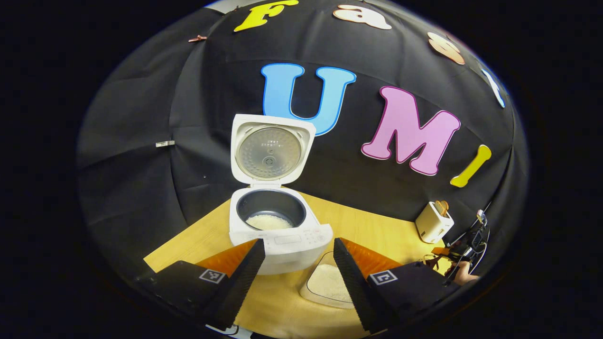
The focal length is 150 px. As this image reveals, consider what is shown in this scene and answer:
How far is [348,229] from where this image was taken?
0.570 meters

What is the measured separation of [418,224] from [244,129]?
36.11 inches

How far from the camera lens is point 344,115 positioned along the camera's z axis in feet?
1.516

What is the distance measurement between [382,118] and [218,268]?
1.801 ft

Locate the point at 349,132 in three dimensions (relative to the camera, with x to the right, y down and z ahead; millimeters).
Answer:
(164, -147, 490)

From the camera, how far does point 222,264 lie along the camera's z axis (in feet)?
0.265

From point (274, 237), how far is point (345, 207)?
0.531m

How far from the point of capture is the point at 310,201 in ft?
2.384

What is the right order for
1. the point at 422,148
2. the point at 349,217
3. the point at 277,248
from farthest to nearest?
the point at 349,217 > the point at 422,148 > the point at 277,248

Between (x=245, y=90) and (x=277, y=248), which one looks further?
(x=245, y=90)

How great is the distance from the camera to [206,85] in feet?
1.681

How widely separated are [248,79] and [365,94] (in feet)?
1.407

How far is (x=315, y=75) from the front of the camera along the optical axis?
0.409m

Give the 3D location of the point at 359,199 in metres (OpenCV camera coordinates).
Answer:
(0.269, 0.157, 0.651)

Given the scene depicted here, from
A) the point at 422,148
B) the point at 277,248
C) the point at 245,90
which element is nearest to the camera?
the point at 277,248

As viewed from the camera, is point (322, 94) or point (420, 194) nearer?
point (322, 94)

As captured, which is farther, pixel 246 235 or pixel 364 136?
pixel 364 136

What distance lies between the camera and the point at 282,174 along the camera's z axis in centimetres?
51.0

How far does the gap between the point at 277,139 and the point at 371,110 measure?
12.59 inches

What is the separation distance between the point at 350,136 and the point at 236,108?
0.471 m

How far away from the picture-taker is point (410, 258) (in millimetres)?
402

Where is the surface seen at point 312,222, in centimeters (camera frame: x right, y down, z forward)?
(2.9, 16.1, 38.6)

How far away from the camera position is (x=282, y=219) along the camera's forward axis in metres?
0.506
